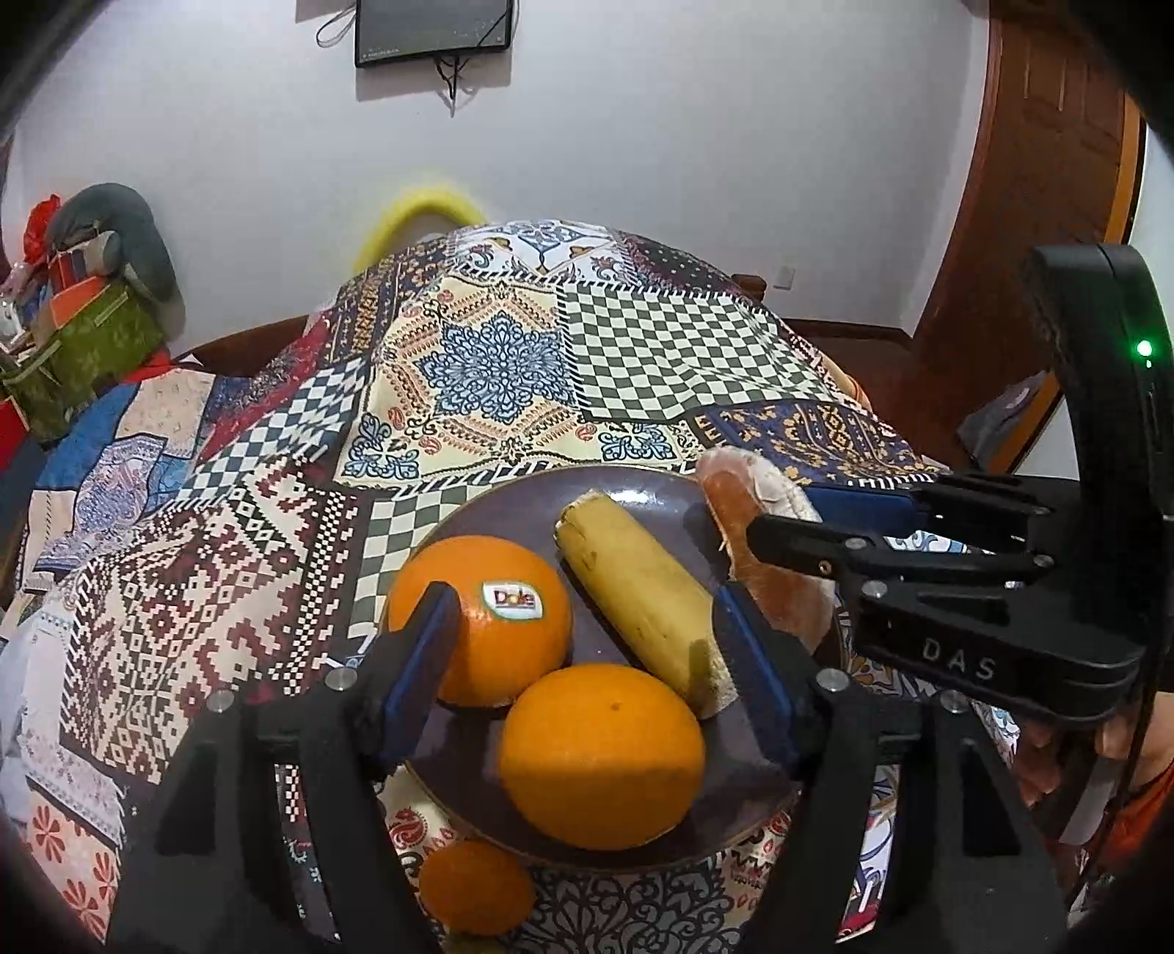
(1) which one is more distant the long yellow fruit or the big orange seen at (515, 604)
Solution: The long yellow fruit
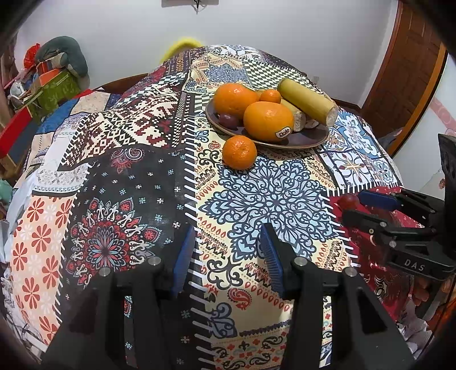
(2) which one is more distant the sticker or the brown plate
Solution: The brown plate
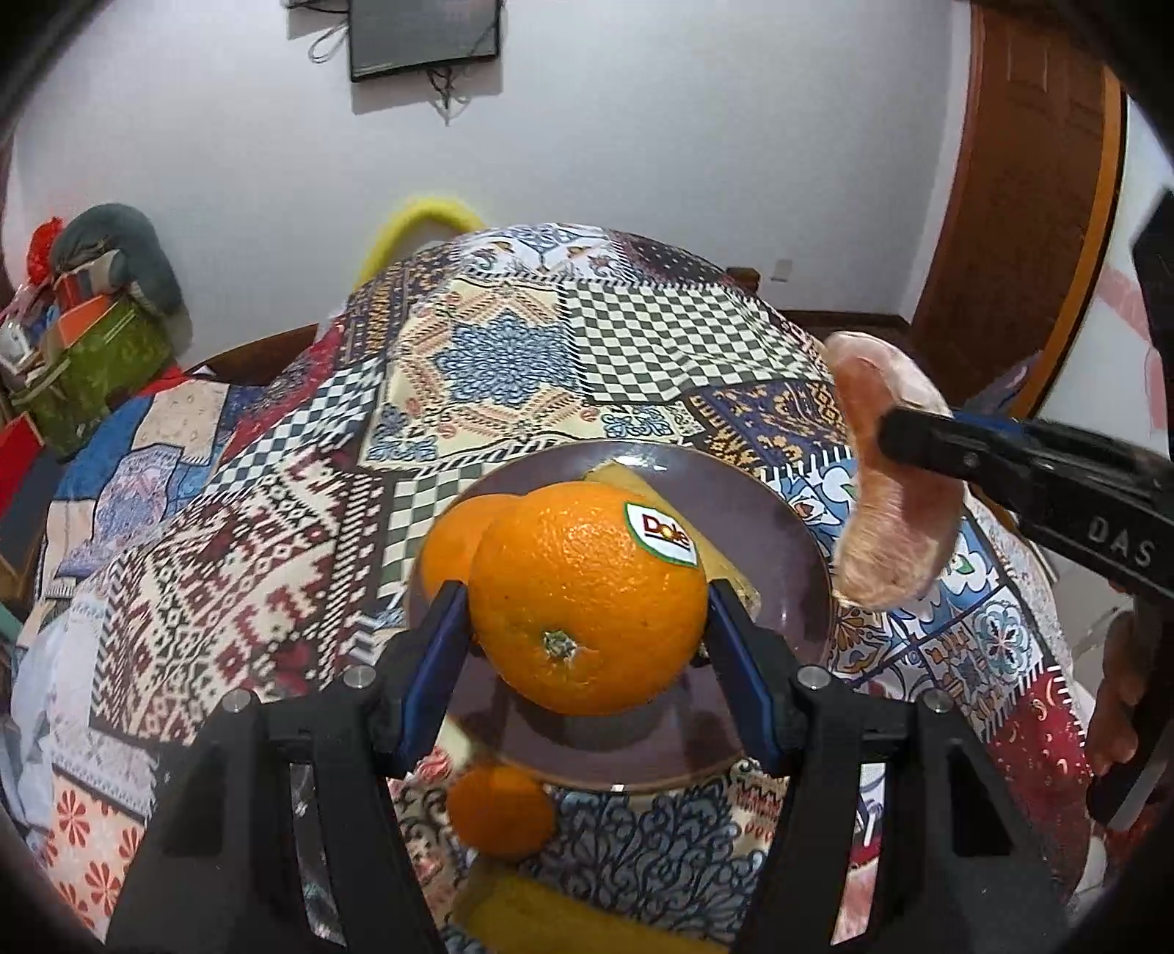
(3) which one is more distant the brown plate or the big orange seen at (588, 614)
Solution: The brown plate
